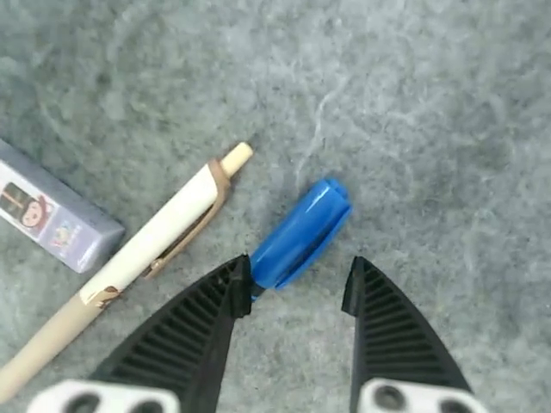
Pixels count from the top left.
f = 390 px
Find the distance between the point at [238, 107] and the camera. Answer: ~134 mm
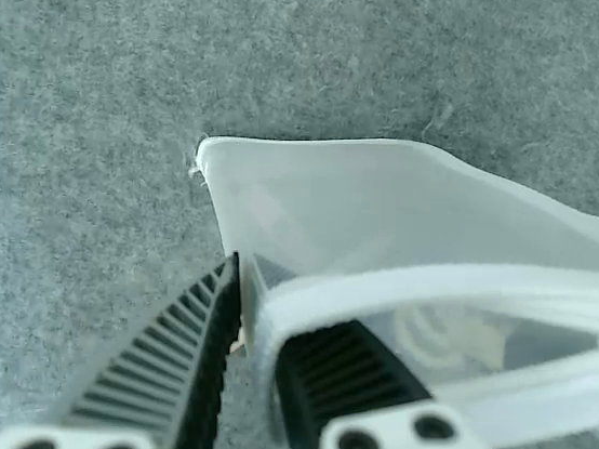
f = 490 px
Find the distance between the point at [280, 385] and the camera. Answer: ~102 mm
